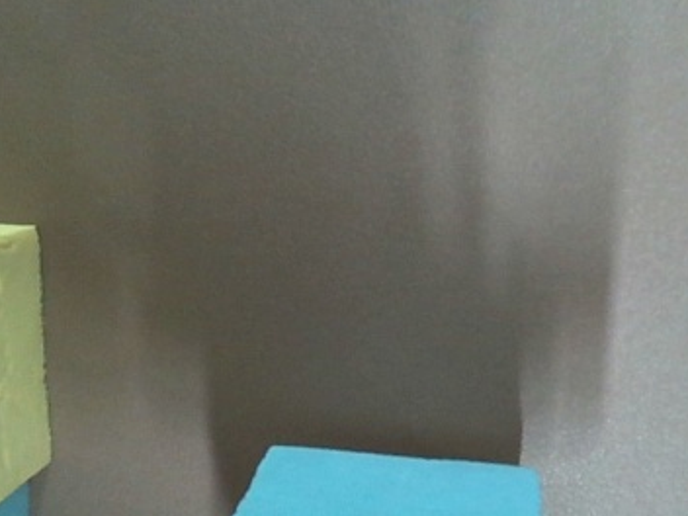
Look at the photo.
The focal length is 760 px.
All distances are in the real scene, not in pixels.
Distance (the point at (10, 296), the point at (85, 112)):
43 mm
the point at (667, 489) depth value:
170 mm
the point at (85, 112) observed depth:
177 mm
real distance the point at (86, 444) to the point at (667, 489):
141 mm
